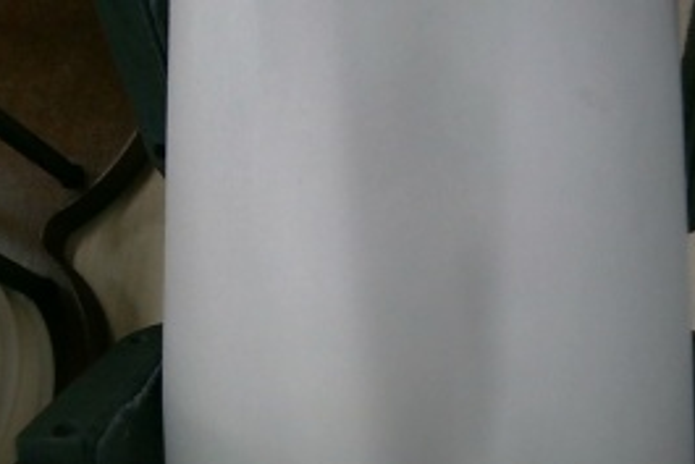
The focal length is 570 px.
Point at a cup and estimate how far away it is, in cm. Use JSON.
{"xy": [428, 315], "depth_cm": 5.5}
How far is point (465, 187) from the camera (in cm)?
5.3
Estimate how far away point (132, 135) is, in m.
0.18
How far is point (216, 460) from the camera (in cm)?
6.3
